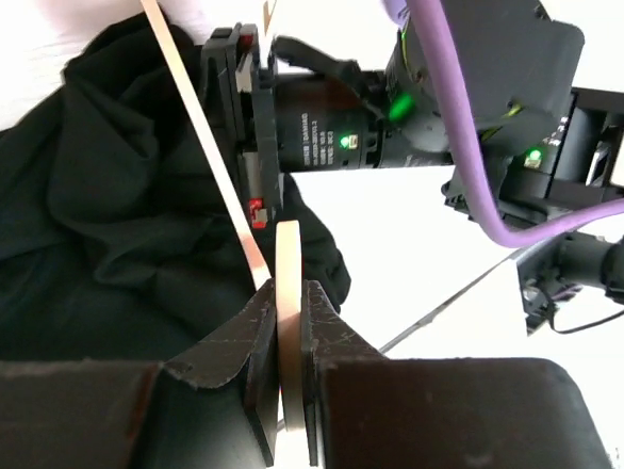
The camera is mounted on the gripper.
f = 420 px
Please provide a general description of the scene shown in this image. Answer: A dark piece of fabric lies on a white surface, with a black robotic arm bearing small green lights beside it. A thick purple cable runs along the arm, and dark gripper jaws appear at the bottom of the view. A long, thin, pale strip extends across the fabric.
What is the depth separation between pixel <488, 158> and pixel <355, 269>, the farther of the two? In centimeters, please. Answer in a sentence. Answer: The depth of pixel <355, 269> exceeds that of pixel <488, 158> by 19.2 centimetres.
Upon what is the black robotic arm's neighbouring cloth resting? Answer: A white surface
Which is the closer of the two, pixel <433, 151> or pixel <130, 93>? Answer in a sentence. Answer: Pixel <433, 151> and pixel <130, 93> differ in depth, and the closer of them is pixel <433, 151>.
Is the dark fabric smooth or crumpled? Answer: Crumpled
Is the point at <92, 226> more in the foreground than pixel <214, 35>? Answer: no
